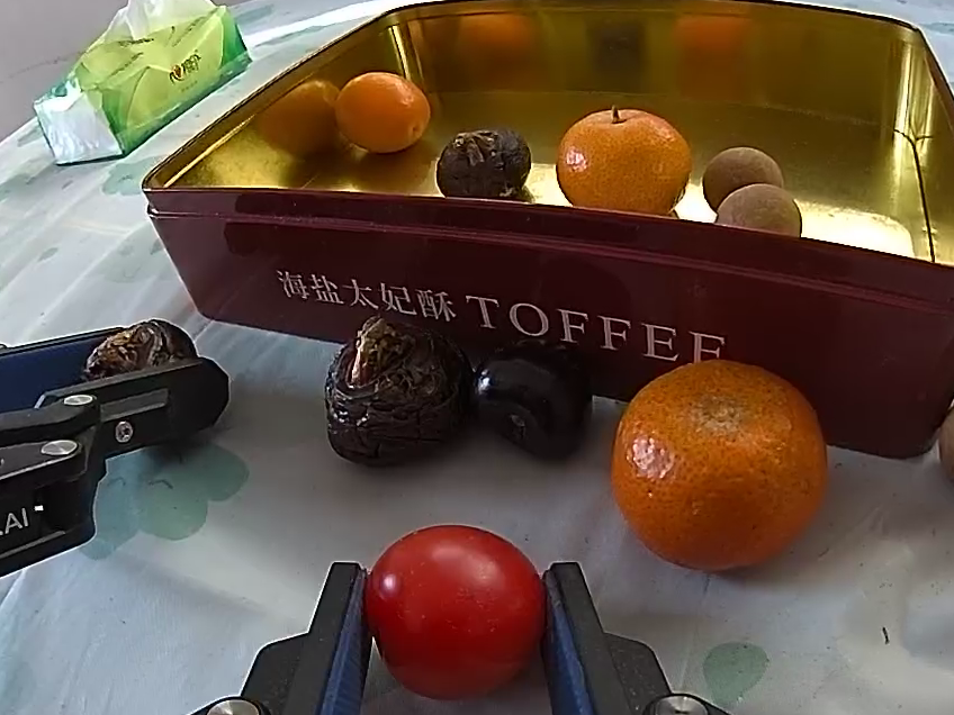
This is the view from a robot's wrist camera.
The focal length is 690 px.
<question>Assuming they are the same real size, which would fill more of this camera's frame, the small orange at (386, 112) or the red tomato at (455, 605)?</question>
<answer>the red tomato</answer>
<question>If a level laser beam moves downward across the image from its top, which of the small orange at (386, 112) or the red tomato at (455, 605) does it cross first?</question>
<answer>the small orange</answer>
